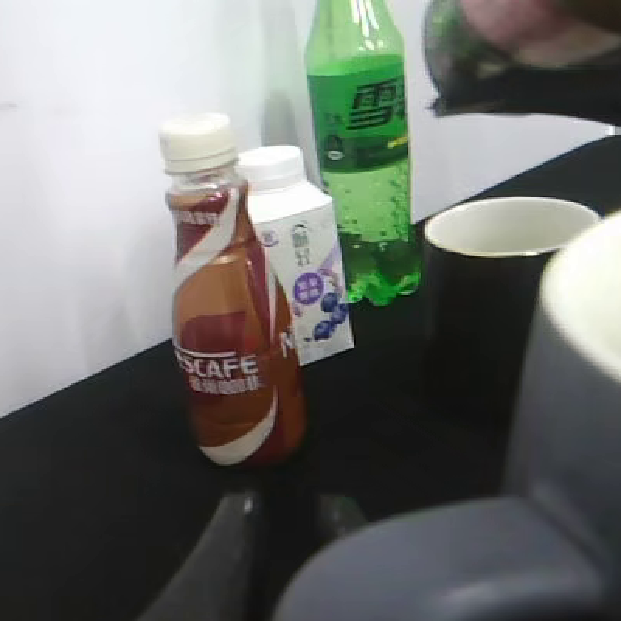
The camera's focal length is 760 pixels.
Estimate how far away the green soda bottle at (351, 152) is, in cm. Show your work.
True size ≈ 5.4 cm
Edges: (318, 155), (407, 148)
Size in the image = √((407 - 318)² + (155 - 148)²) = 89 px
Depth = focal length · true size / size in the image = 760 · 5.4 / 89 = 46.1 cm
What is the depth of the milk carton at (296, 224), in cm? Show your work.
True size ≈ 12.3 cm
Edges: (274, 146), (333, 354)
Size in the image = √((333 - 274)² + (354 - 146)²) = 216 px
Depth = focal length · true size / size in the image = 760 · 12.3 / 216 = 43.3 cm
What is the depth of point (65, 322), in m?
0.46
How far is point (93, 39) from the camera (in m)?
0.43
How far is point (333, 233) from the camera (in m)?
0.43
